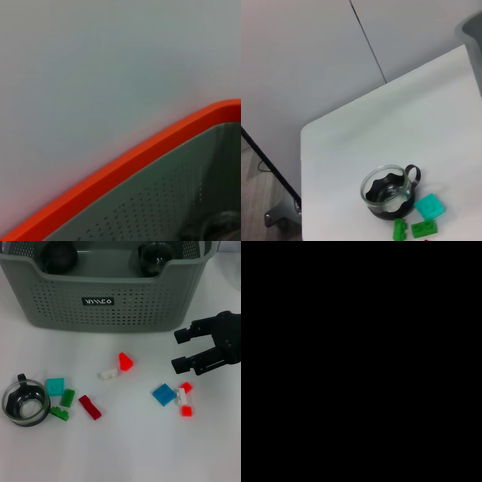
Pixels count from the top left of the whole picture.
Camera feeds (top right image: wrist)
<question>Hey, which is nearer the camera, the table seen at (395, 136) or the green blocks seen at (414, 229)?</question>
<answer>The green blocks.</answer>
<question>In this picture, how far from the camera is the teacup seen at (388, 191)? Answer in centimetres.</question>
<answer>46.6 centimetres.</answer>
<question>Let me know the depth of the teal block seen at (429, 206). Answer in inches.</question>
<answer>16.5 inches.</answer>
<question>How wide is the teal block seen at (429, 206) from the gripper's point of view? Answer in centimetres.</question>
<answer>3.2 centimetres.</answer>
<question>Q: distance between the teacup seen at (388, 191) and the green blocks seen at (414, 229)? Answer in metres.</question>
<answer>0.078 metres.</answer>
